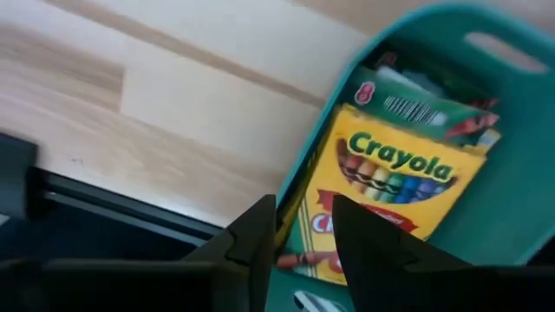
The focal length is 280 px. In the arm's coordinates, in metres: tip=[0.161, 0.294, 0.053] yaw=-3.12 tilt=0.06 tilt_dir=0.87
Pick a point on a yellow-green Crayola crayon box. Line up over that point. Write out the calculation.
Yellow-green Crayola crayon box: at (399, 173)
Where the gripper would land: (300, 141)
Gap right in the image ≈ 0.048 m
Gap up in the image ≈ -0.002 m
Image right, in the arm's axes = (cos(yaw), sin(yaw)) = (cos(-3.12), sin(-3.12)) = (-1.000, -0.022)
Image up, in the arm's axes = (-sin(yaw), cos(yaw)) = (0.022, -1.000)
Move = gap right * image right + gap up * image up = 0.048 * (-1.000, -0.022) + (-0.002) * (0.022, -1.000) = (-0.048, 0.001) m
Goal = tip + move = (0.161, 0.294) + (-0.048, 0.001) = (0.113, 0.295) m
Length of the move = sqrt((-0.048)^2 + 0.001^2) = 0.048 m
Lined up to begin with (within 0.02 m)? 0.048 >= 0.02, so no
